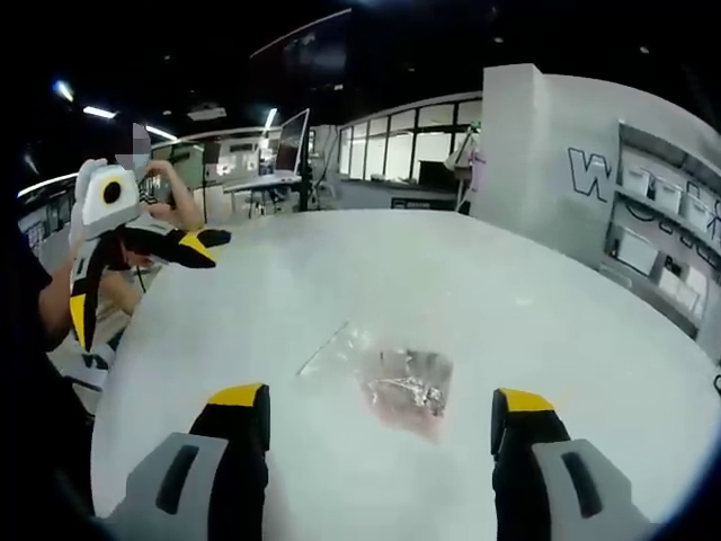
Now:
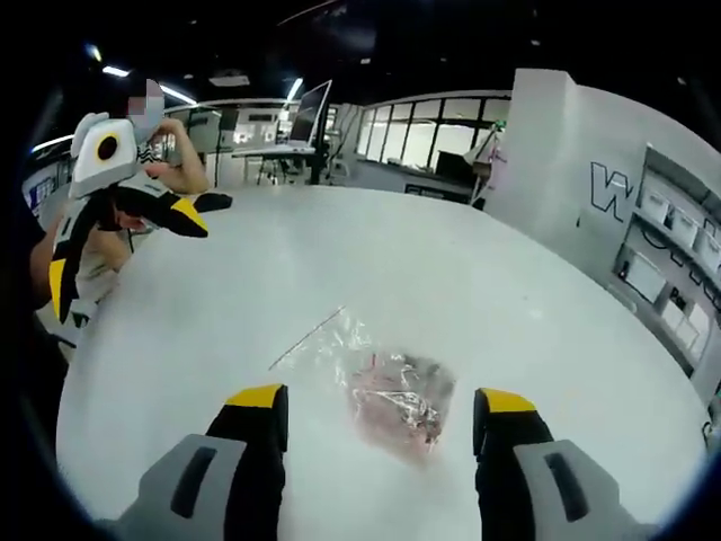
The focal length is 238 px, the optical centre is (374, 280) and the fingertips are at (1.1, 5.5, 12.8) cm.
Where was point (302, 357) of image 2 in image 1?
[322, 363]
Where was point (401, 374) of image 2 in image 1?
[405, 364]
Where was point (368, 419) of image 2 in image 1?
[384, 403]
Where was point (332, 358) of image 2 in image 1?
[348, 361]
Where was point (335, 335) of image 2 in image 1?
[347, 342]
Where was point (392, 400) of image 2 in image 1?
[400, 385]
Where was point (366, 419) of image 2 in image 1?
[382, 403]
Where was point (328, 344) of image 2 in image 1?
[342, 350]
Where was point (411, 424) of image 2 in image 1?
[419, 402]
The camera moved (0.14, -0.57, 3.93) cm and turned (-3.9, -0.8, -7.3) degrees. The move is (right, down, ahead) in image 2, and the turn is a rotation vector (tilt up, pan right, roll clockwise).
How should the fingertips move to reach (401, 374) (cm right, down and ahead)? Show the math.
Match in image 1: (405, 364)
Lens distortion: small
Without the rotation = (405, 364) rotated by (3.9, 0.8, 7.3) degrees = (398, 350)
Disparity in y = 350 − 374 = -24 px
Pixels from centre = 350 − 280 = 70 px
Depth = (focal length × move down − pixels from centre × move ahead) / disparity = (238 × (-0.57) − 70 × 3.93) / (-24) = (-135.66 − 275.1) / (-24) = -410.76 / (-24) = 17.1 cm
Right of the camera ≈ 2.0 cm
Down from the camera ≈ 7.2 cm
Offset = (right, down, depth) − fingertips = (2.0, 7.2, 17.1) − (1.1, 5.5, 12.8) = (0.9, 1.7, 4.3) cm
Between the fingers? no
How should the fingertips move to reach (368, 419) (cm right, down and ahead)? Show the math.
Match in image 1: (384, 403)
Lens distortion: too large to triangulate
Depth by eye ≈ 13.8 cm
Right of the camera ≈ -0.4 cm
Down from the camera ≈ 9.2 cm
Offset = (right, down, depth) − fingertips = (-0.4, 9.2, 13.8) − (1.1, 5.5, 12.8) = (-1.5, 3.7, 1.0) cm
Between the fingers? no
